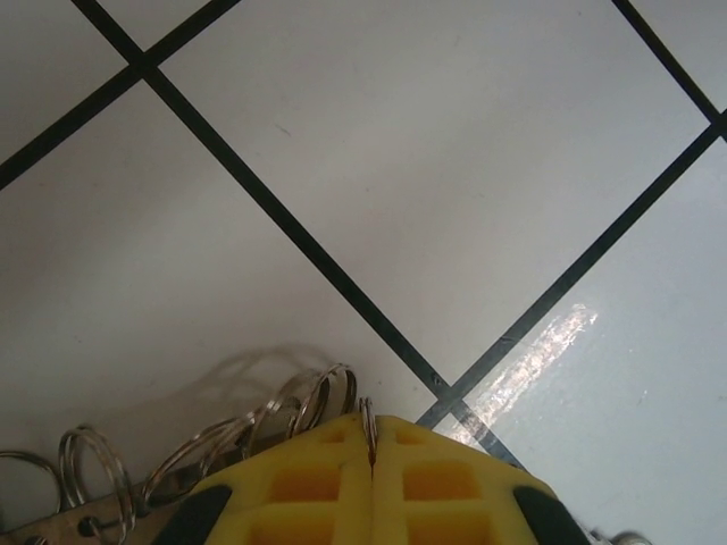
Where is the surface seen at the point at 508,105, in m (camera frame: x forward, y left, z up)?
(0.107, -0.035, 0.041)

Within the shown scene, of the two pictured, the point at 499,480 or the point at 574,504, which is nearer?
the point at 499,480

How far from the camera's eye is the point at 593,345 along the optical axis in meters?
0.108

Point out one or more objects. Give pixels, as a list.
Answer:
- keyring (85, 526)

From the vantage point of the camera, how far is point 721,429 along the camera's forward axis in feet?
0.370

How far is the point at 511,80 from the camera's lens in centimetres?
10.7

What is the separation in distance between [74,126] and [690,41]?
0.149 m

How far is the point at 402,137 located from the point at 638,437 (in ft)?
0.305

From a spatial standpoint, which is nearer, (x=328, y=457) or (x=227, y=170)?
(x=328, y=457)

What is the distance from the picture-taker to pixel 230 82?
98mm

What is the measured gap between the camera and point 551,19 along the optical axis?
109 mm

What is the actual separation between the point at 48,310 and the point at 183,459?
4.2cm

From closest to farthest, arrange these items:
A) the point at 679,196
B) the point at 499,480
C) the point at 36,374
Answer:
the point at 499,480, the point at 36,374, the point at 679,196

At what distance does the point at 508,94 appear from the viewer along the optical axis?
0.351 ft

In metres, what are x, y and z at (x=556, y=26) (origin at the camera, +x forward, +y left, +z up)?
(0.109, -0.048, 0.061)

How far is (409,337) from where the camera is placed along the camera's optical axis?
102mm

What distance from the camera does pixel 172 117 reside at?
0.096m

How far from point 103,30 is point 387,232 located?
75 mm
